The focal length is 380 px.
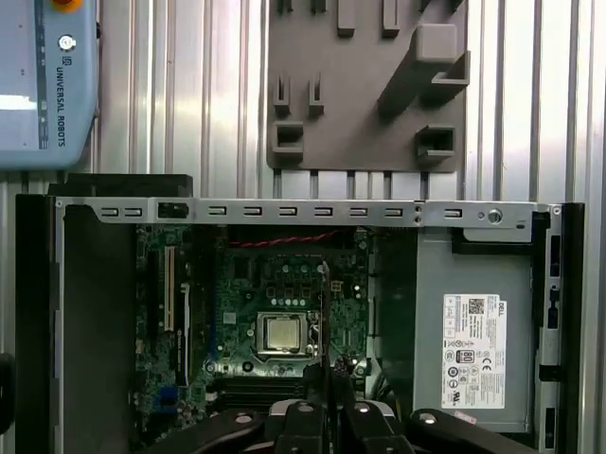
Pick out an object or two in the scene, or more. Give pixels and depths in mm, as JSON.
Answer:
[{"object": "motherboard", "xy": [276, 283], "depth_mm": 392}]

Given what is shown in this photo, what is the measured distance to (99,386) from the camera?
0.308 metres

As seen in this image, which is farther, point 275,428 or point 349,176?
point 349,176

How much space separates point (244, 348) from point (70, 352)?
0.174 m

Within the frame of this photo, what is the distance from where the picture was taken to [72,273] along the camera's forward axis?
0.255 metres

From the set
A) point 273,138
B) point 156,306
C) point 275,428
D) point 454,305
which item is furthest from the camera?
point 156,306

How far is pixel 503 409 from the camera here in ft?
0.819

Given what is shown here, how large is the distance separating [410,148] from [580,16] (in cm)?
23.3

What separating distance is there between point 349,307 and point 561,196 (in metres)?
0.259

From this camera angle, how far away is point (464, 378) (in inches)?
9.84

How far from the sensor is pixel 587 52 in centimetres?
40.0

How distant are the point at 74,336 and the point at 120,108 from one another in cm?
25.5

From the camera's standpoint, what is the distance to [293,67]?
1.298 feet

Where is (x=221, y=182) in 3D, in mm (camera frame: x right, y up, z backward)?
(-86, 54, -403)

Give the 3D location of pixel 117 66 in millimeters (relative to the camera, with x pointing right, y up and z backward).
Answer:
(-199, 180, -403)

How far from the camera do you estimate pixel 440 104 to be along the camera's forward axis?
0.398m

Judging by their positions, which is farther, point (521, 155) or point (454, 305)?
point (521, 155)

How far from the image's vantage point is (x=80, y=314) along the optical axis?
0.880 feet
